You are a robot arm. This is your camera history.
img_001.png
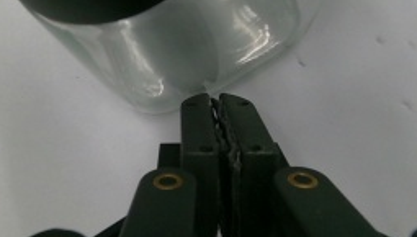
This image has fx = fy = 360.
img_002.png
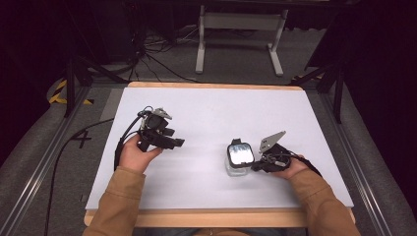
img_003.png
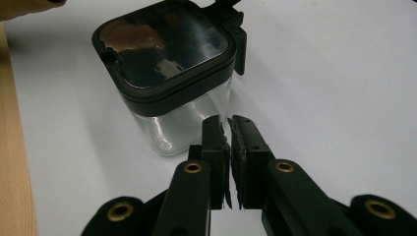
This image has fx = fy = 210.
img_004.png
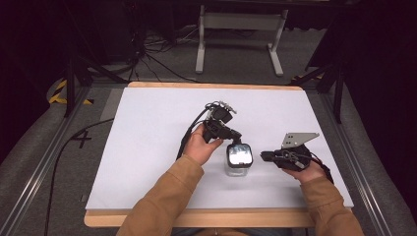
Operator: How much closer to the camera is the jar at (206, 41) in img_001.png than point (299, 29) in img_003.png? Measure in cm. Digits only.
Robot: 16.0
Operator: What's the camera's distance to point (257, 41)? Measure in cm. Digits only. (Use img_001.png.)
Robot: 12.2
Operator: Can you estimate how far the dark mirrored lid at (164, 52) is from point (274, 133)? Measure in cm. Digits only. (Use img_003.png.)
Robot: 12.2
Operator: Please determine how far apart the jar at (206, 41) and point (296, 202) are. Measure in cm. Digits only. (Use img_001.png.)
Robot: 6.1
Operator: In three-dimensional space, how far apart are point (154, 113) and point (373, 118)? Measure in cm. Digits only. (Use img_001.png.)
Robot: 7.0
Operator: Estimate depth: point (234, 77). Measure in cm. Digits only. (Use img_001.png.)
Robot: 11.9
